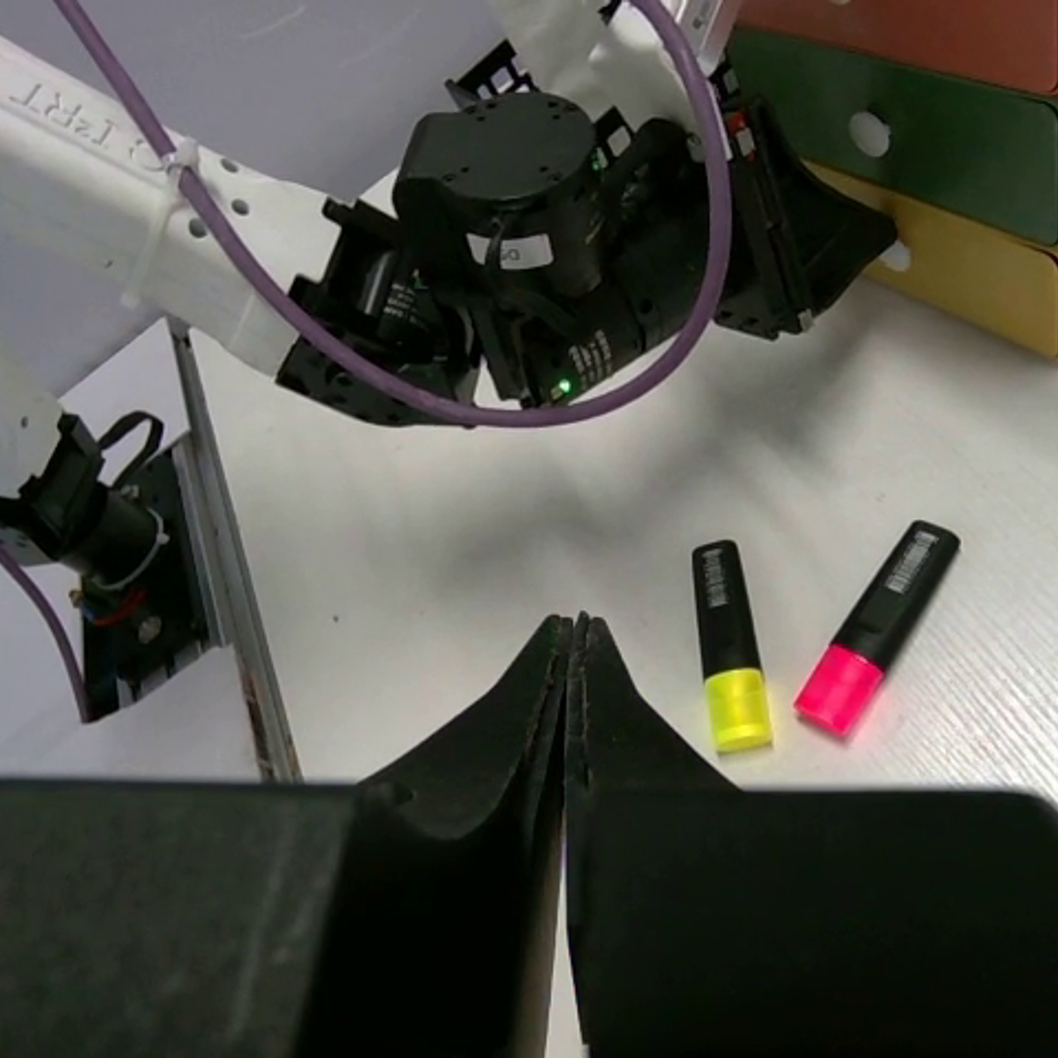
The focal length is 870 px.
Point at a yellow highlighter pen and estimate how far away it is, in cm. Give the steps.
Pixel: (732, 673)
Endpoints: (701, 650), (754, 642)
Apparent span = sqrt((754 - 701)^2 + (650 - 642)^2) = 54 px
Real span ≈ 2.5 cm
Distance from the camera = focal length * real span / apparent span = 870 * 2.5 / 54 = 40.3 cm
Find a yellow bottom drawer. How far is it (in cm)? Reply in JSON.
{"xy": [1037, 296], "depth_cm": 38.7}
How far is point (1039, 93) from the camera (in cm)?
31.0
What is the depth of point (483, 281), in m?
0.318
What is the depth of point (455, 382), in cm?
35.9
